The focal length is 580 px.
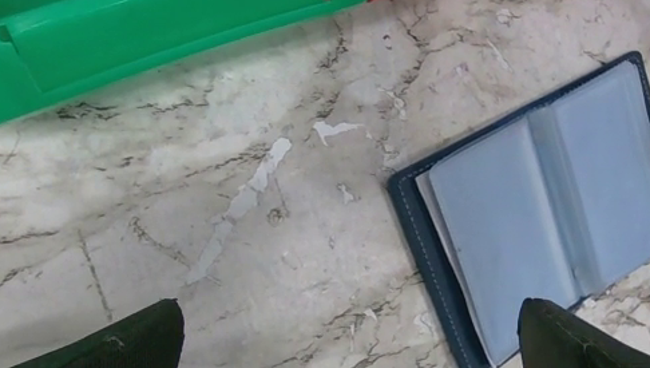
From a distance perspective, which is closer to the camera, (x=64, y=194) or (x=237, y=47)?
(x=64, y=194)

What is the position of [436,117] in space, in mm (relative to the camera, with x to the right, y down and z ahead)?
(48, -28, 247)

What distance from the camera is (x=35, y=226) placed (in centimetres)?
19.2

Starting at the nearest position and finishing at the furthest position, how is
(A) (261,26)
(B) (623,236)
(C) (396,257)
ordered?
1. (A) (261,26)
2. (C) (396,257)
3. (B) (623,236)

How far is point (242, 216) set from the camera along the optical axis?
8.51 inches

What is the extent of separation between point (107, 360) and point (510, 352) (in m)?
0.194

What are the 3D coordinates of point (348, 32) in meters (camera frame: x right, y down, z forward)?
(0.010, -0.058, 0.231)

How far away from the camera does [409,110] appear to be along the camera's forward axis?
0.792 ft

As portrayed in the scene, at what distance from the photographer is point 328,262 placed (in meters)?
0.229

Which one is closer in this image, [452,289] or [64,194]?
[64,194]

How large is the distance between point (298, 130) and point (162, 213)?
5.8 cm

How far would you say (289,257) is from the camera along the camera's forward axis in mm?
223

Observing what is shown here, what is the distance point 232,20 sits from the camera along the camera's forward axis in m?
0.179

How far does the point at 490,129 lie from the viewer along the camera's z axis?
252 millimetres

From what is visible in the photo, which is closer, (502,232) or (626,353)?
(626,353)

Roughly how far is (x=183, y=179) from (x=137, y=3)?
6.7cm

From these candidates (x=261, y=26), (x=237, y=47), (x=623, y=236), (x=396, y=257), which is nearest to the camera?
(x=261, y=26)

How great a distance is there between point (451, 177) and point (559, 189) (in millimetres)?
60

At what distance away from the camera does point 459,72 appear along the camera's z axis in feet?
0.821

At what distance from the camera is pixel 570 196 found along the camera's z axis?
26.1cm

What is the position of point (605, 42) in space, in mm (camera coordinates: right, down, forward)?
(139, -70, 282)

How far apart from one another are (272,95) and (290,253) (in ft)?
0.195
